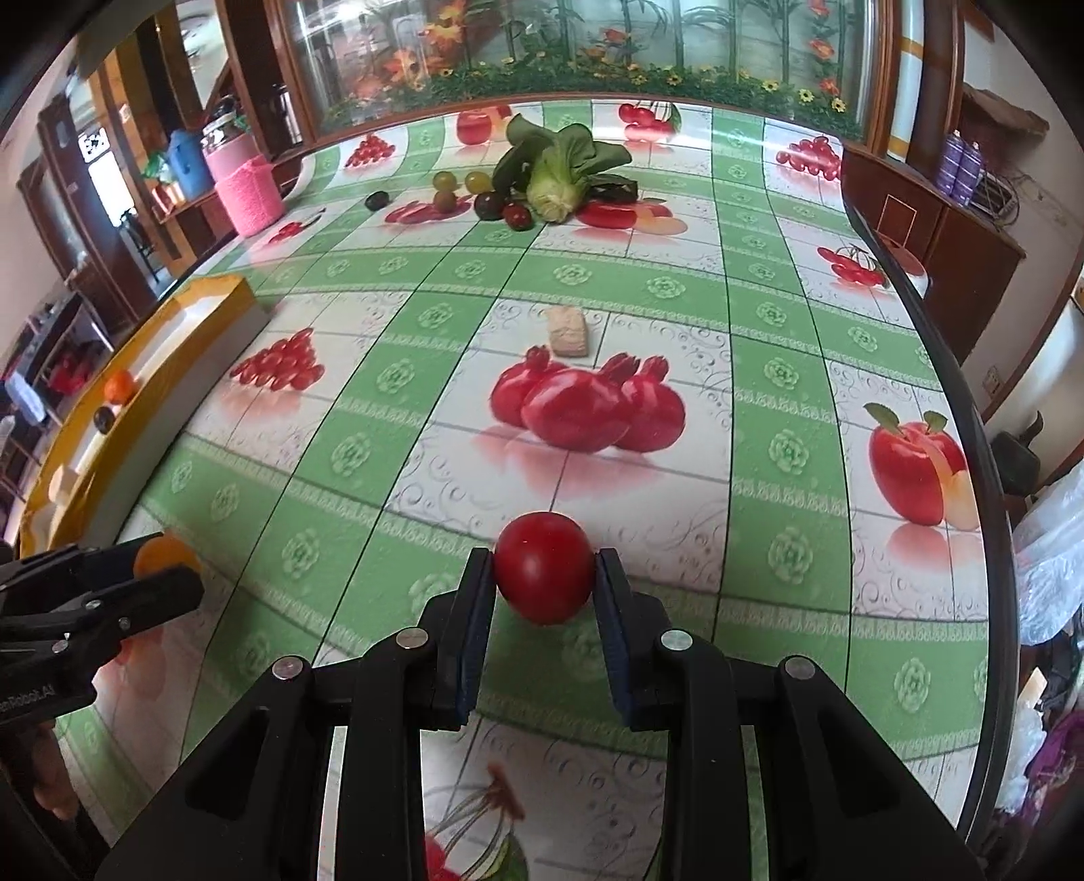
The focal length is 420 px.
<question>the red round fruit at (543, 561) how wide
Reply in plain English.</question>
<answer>2.7 cm</answer>
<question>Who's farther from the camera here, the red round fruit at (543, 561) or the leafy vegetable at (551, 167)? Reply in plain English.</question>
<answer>The leafy vegetable is the farther one.</answer>
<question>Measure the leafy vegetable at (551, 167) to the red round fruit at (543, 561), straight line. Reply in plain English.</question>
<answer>It comes to 29.6 cm.</answer>
